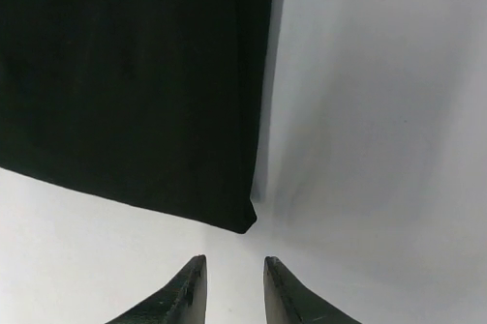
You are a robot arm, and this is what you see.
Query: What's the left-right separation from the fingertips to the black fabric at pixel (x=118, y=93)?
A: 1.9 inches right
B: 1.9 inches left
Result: B: 1.9 inches left
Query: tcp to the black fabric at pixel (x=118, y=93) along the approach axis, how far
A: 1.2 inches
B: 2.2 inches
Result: B: 2.2 inches
